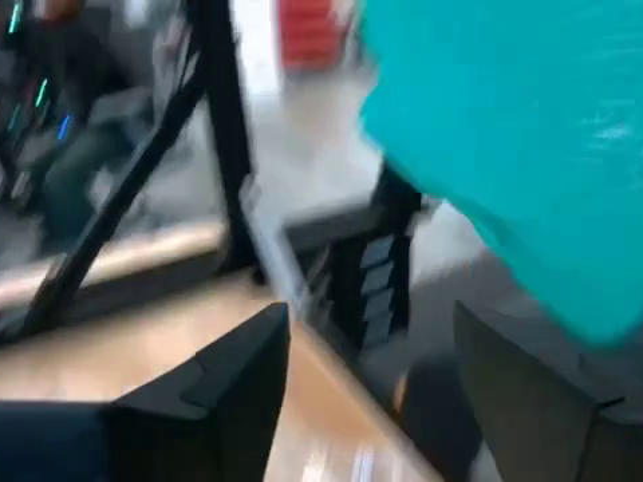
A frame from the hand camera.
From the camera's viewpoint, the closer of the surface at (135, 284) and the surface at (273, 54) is the surface at (135, 284).
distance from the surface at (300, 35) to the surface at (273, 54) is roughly 33 centimetres
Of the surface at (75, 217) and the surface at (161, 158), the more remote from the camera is the surface at (75, 217).
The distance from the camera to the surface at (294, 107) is 441 centimetres.
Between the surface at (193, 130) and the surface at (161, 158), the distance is 4 centimetres.
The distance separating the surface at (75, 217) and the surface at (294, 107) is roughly 271 centimetres.
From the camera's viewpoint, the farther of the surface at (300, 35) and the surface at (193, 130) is the surface at (300, 35).
